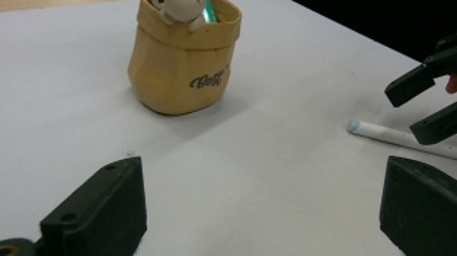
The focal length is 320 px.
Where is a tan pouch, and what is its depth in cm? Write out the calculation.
Location: (179, 61)
Edges: (133, 44), (230, 61)
Span in pixels = sqrt((230 - 133)^2 + (61 - 44)^2) = 98 px
True span: about 7.4 cm
Distance = focal length * true span / span in pixels = 320 * 7.4 / 98 = 24.2 cm
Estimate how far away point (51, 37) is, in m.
0.309
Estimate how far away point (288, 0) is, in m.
0.581
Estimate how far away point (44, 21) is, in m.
0.329
